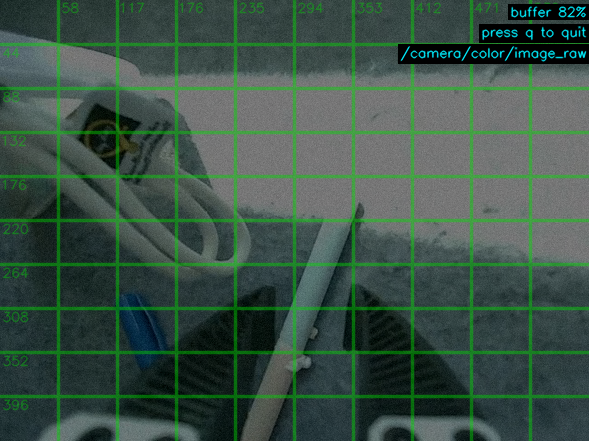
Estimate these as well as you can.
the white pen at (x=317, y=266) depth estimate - 182 millimetres
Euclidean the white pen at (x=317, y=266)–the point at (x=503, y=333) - 77 millimetres
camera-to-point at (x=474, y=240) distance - 167 millimetres
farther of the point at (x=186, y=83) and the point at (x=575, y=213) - The point at (x=186, y=83)
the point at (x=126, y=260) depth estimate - 233 millimetres
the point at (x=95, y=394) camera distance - 225 millimetres
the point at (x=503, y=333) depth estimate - 157 millimetres
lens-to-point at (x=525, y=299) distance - 156 millimetres
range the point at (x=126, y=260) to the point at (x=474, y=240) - 181 millimetres
